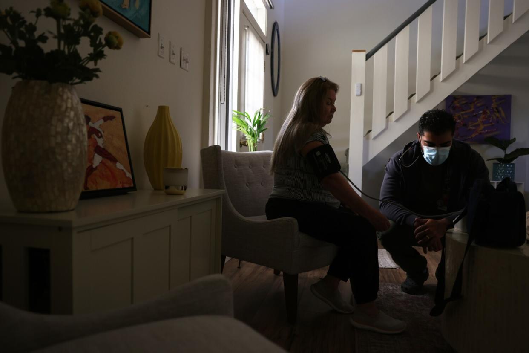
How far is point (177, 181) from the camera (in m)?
1.358
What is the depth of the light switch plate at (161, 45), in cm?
182.2
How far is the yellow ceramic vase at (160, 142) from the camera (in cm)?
156.3
